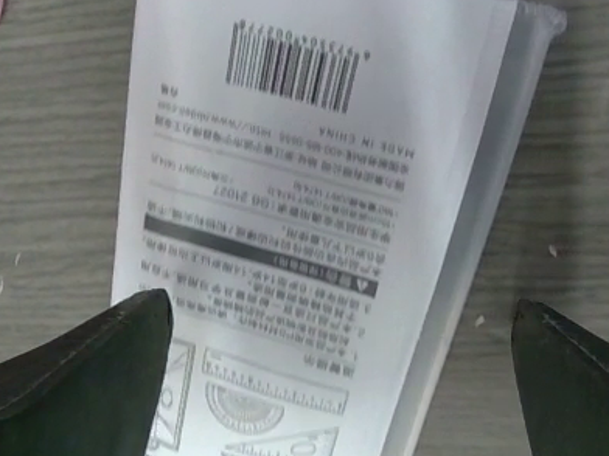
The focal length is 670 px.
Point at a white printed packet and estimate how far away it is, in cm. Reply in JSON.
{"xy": [334, 78], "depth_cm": 13.7}
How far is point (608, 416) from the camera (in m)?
0.096
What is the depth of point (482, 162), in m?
0.140
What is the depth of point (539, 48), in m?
0.130
